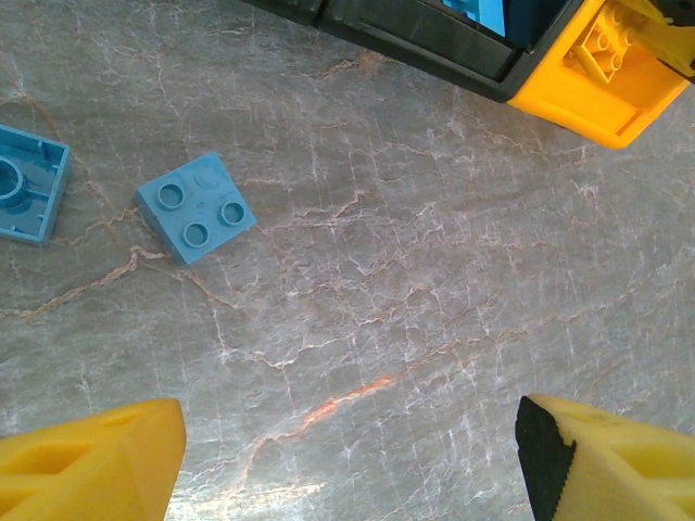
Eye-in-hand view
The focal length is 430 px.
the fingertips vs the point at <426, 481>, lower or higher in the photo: higher
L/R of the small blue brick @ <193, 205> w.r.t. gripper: left
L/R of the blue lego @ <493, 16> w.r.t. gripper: right
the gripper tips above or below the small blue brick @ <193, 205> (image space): below
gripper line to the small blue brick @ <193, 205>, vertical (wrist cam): up by 1 in
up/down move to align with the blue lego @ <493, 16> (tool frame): up by 4 in
